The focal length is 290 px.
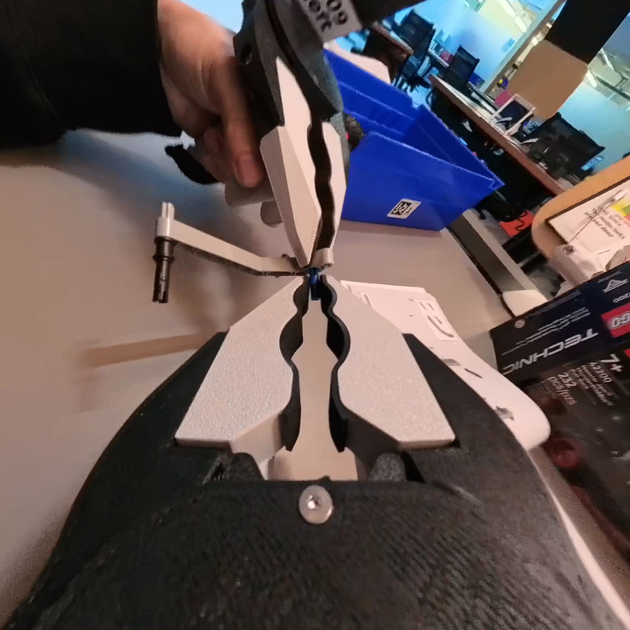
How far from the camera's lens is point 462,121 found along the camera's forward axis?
1.861 metres

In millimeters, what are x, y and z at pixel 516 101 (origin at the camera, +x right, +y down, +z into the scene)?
(1123, -1193, 1554)

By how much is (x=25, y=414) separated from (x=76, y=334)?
41 mm

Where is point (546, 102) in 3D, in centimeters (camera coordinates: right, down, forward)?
(118.0, -108.4, 141.9)

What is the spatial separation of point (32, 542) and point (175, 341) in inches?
3.72

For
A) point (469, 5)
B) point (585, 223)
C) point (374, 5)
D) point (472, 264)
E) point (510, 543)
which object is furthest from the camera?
point (469, 5)

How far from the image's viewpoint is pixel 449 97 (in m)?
1.667

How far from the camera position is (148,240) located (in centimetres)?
20.0

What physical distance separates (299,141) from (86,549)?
0.512 ft

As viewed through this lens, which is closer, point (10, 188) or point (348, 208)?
point (10, 188)

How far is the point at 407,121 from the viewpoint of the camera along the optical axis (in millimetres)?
487

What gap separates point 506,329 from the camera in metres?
0.338

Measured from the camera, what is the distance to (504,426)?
0.068 metres

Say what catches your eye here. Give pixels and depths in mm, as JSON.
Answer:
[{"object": "long grey beam", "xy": [217, 245], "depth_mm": 125}, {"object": "black axle pin", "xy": [162, 276], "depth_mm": 105}, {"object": "small blue pin", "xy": [313, 284], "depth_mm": 135}]

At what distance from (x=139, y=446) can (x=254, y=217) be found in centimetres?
23.9

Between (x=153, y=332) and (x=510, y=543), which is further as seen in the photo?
(x=153, y=332)

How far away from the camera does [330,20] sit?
0.170m

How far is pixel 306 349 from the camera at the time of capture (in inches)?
8.40
